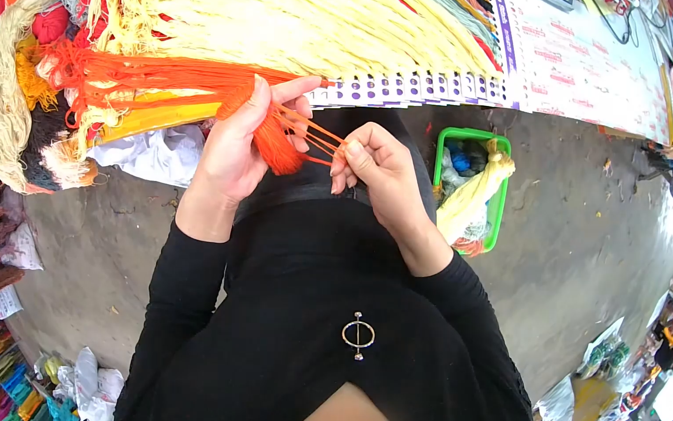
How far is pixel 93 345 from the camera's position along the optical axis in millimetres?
1381

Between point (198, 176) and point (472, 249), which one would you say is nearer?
point (198, 176)

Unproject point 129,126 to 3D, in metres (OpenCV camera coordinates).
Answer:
(-0.342, -0.138, 0.336)

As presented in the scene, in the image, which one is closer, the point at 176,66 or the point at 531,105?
the point at 176,66

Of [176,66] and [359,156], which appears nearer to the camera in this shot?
[359,156]

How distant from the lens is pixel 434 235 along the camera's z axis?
0.281m

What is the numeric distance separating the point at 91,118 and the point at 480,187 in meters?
1.071

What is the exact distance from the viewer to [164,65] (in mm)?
291

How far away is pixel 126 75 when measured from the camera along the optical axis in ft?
0.932

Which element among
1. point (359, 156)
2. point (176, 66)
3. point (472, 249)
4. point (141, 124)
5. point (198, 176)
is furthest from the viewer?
point (472, 249)

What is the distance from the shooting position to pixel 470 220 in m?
0.900

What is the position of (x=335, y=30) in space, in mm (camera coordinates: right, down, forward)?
(1, -215, 272)

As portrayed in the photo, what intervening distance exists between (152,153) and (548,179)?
1.740 meters

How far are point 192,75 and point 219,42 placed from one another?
0.218 feet

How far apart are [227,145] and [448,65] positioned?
30.1cm

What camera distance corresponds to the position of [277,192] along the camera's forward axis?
1.421ft

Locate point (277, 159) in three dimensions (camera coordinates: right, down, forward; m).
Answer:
(-0.056, -0.049, 0.252)

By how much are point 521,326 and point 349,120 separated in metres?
1.738

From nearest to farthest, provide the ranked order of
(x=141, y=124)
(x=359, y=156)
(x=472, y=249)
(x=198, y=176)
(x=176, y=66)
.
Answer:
(x=198, y=176) → (x=359, y=156) → (x=176, y=66) → (x=141, y=124) → (x=472, y=249)

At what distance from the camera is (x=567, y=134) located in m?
0.998

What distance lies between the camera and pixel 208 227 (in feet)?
0.817

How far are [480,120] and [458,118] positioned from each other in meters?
0.110

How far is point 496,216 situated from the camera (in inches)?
37.16
